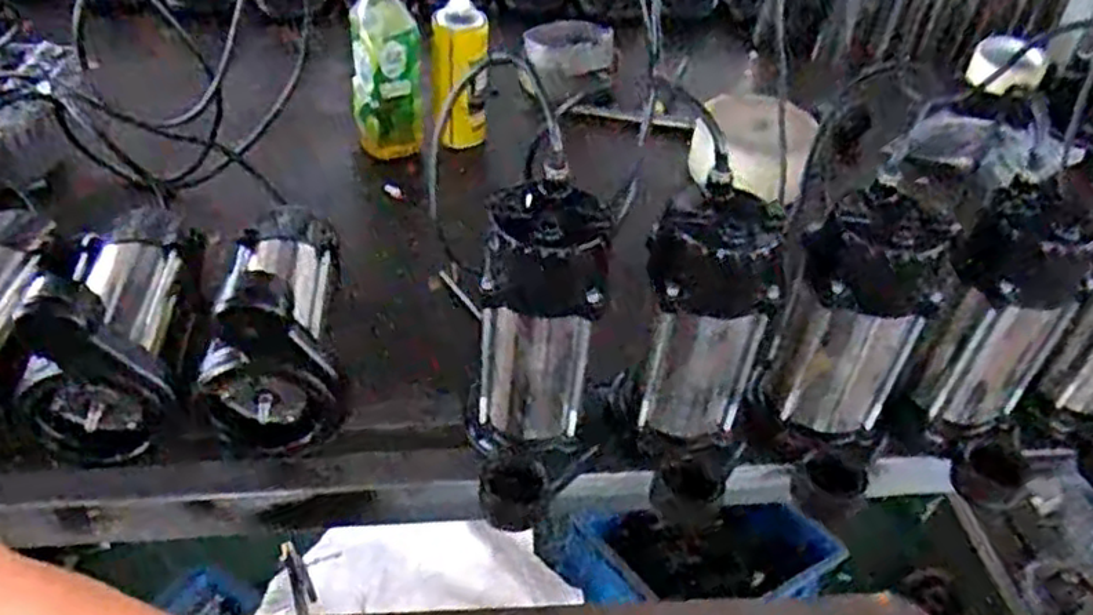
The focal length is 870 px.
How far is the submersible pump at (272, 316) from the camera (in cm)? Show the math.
Opposite edges: (275, 206), (275, 456)
Physical size ≈ 21.4 cm
Apparent size = 456 - 206 = 250 px
Distance = focal length × physical size / apparent size = 870 × 21.4 / 250 = 74.5 cm
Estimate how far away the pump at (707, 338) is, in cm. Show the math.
Opposite edges: (737, 186), (660, 481)
Physical size ≈ 24.3 cm
Apparent size = √((737 - 660)² + (481 - 186)²) = 305 px
Distance = focal length × physical size / apparent size = 870 × 24.3 / 305 = 69.3 cm
